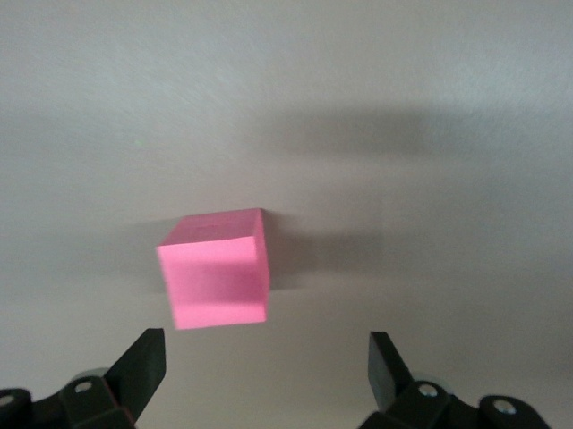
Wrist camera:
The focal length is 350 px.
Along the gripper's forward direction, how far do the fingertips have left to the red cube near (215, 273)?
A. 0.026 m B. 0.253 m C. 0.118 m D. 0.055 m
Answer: D
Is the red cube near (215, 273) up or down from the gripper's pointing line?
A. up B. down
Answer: A
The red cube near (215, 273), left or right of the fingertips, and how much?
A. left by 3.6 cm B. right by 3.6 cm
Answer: A
